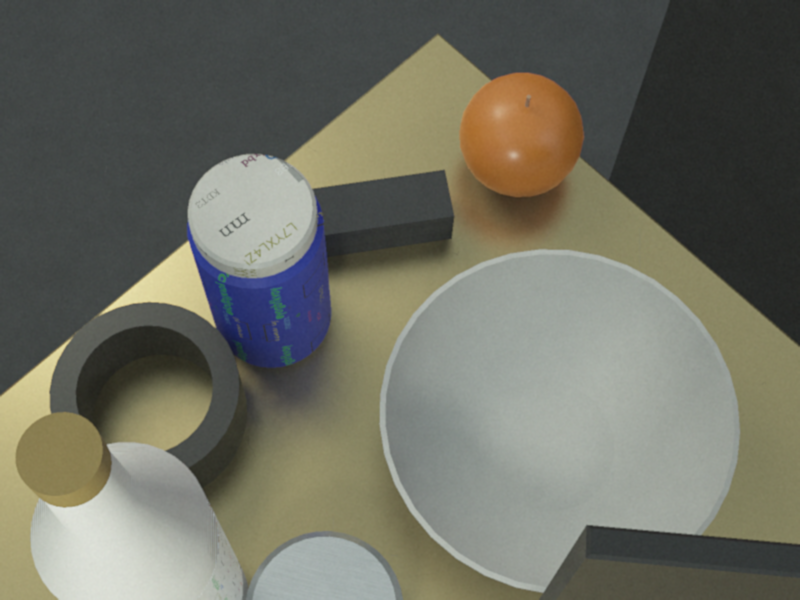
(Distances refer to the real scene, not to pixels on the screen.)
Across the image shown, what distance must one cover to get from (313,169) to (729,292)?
10.70 inches

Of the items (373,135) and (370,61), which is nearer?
(373,135)

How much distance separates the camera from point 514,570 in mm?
706

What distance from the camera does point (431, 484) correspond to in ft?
2.412

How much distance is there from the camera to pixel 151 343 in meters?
0.770

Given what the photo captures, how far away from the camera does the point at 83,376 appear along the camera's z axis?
0.741 metres

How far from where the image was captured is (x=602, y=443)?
0.766 m

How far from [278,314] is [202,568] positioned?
0.180 meters

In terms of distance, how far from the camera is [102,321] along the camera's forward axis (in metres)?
0.744

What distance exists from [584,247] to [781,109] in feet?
1.682

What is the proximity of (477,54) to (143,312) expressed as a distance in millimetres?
1170

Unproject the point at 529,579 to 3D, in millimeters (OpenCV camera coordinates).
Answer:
(69, 148, 695)

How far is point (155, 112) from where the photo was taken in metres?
1.791

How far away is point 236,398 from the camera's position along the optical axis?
2.388 feet

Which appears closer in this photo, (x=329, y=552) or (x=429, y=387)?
(x=329, y=552)

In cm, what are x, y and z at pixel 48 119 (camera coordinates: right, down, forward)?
(-47.8, -24.6, 178.4)
